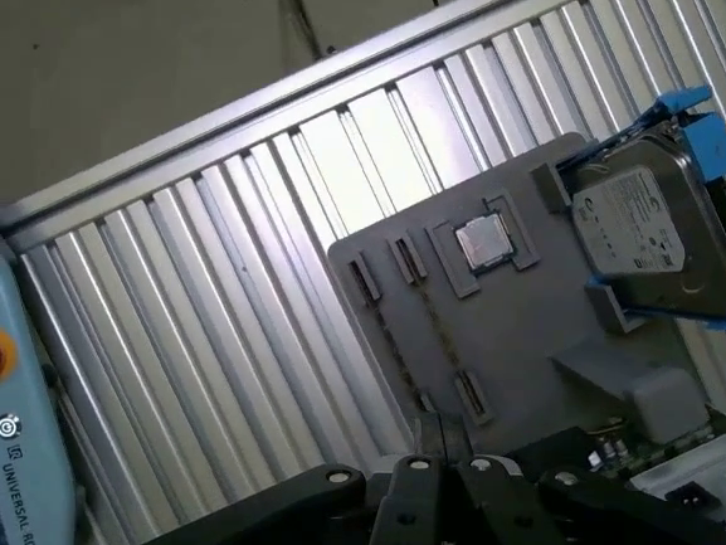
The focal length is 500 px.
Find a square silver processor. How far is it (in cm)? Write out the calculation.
Pixel: (485, 243)
Edge pixels: (475, 219), (495, 263)
Size in the image = sqrt((495 - 475)^2 + (263 - 219)^2) = 48 px
True size ≈ 3.4 cm
Distance from the camera = focal length * true size / size in the image = 500 * 3.4 / 48 = 35.4 cm
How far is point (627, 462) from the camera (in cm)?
29.0
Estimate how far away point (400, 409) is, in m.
0.36
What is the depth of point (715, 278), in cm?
23.3
